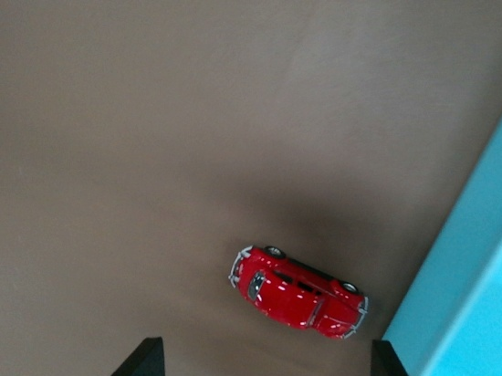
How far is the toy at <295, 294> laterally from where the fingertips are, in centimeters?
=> right: 1.2 centimetres
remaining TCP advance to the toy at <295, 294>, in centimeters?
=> 10.1 centimetres
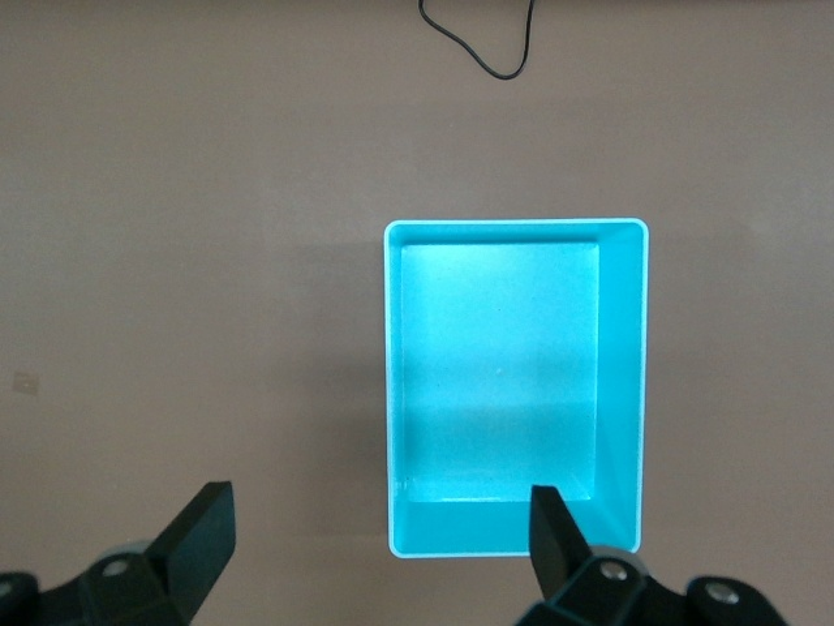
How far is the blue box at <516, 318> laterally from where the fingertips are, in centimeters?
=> right: 12.2 centimetres
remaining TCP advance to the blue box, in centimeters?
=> 40.1 centimetres
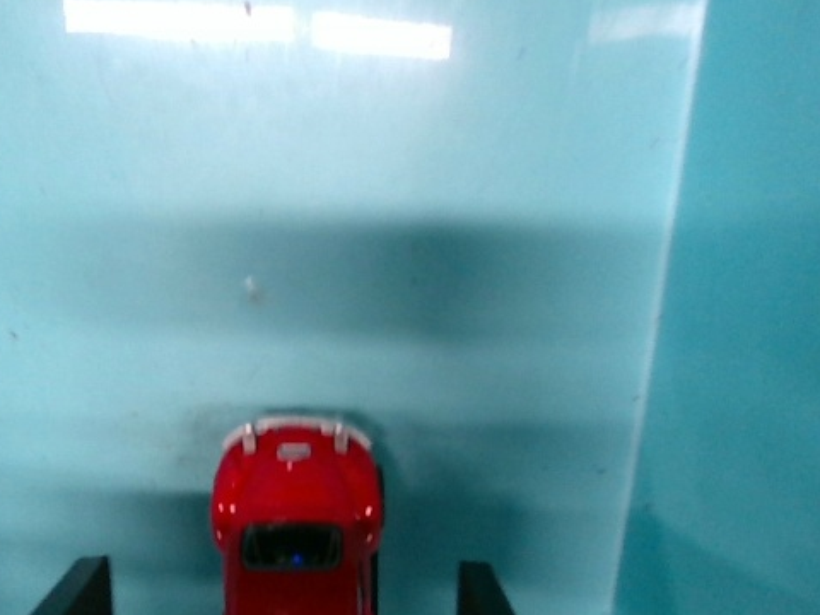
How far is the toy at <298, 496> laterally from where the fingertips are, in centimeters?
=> right: 0.2 centimetres
